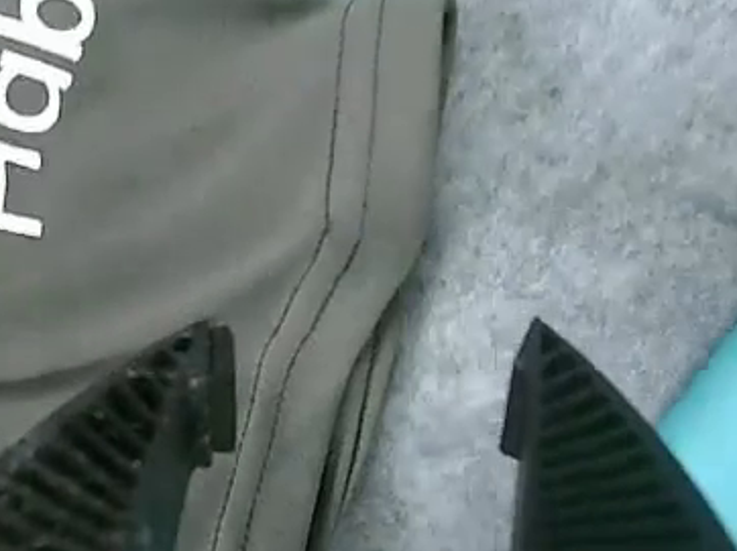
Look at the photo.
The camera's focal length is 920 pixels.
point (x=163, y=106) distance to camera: 186 mm
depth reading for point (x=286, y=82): 190 mm
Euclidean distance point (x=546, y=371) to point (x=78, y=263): 101 mm
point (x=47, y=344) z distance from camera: 184 mm
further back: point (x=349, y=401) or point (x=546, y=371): point (x=349, y=401)
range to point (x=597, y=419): 113 mm
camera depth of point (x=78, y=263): 182 mm
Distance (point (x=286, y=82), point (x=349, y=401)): 72 mm
